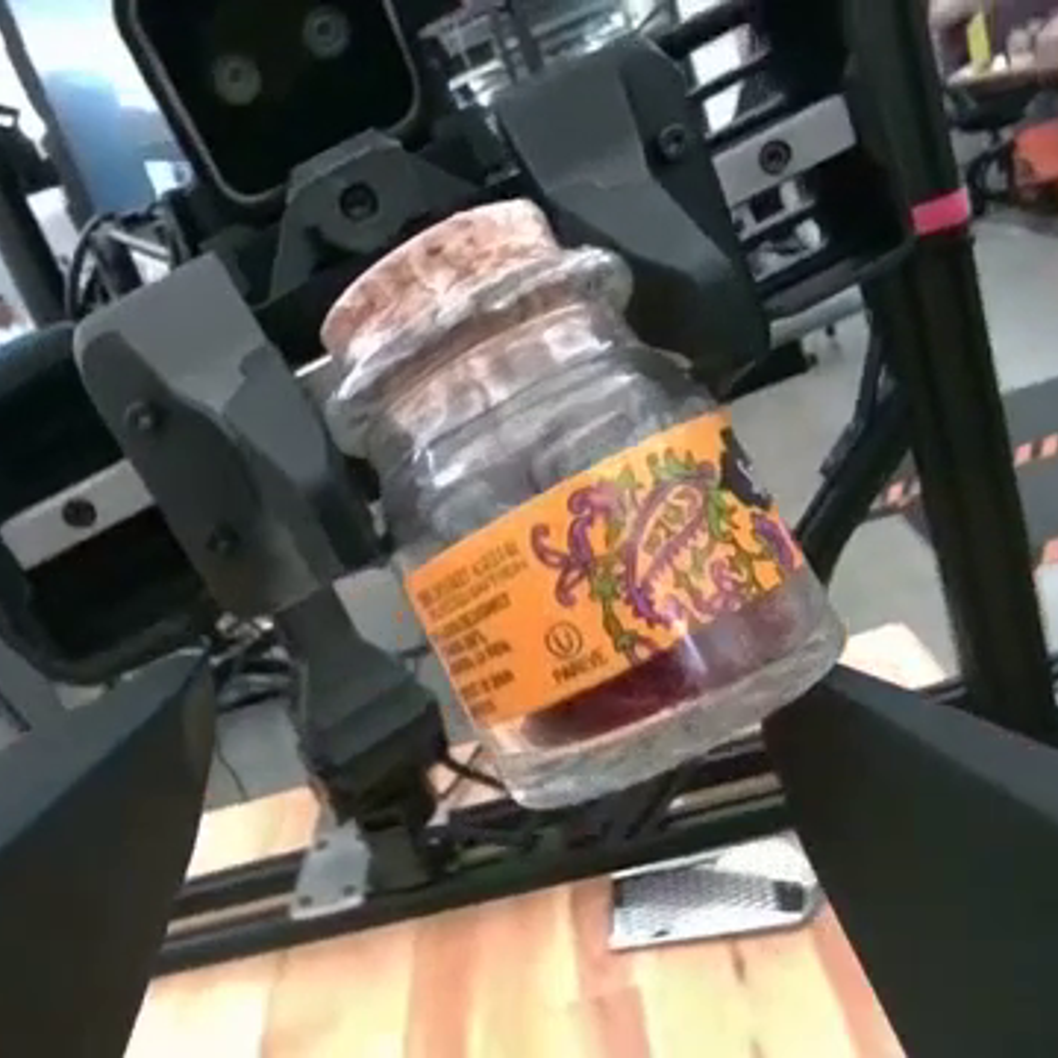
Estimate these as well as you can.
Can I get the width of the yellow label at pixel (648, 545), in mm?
19
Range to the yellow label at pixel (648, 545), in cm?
9.4
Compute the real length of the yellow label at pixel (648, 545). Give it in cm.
3.8
